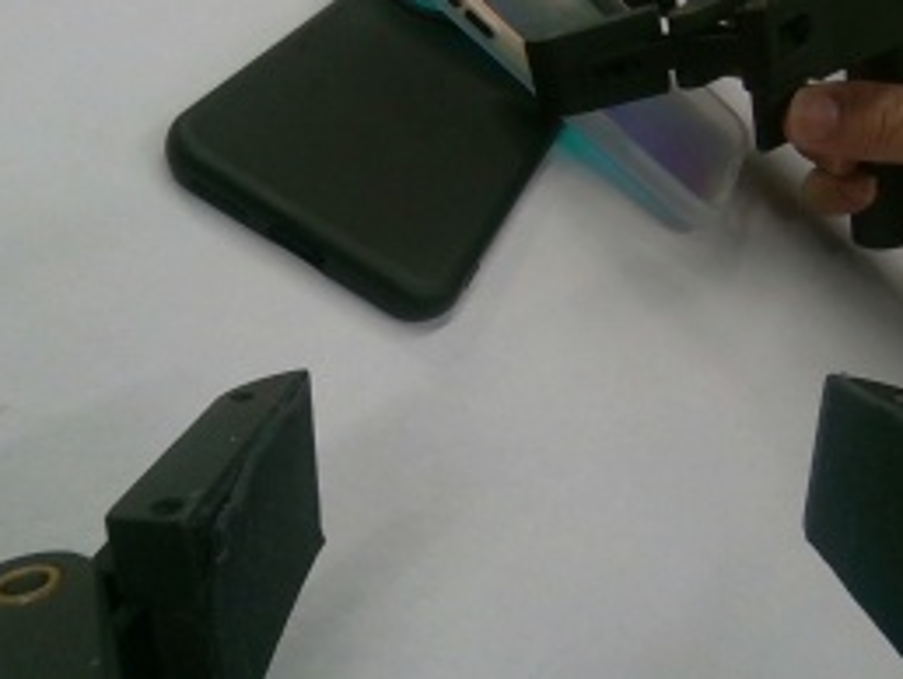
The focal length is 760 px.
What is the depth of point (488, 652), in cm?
15.1
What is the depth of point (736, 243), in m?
0.263
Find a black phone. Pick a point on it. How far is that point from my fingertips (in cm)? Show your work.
Where the fingertips would meet: pixel (554, 426), depth ≈ 11.2 cm
Black phone: pixel (365, 145), depth ≈ 19.6 cm
Ahead = object depth - fingertip depth = 19.6 - 11.2 = 8.4 cm
Right of the fingertips ≈ -4.1 cm
Down from the fingertips ≈ -7.1 cm
Straight-line distance = √(ahead² + right² + down²) = √(8.4² + (-4.1)² + (-7.1)²) = 11.7 cm
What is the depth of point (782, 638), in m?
0.184
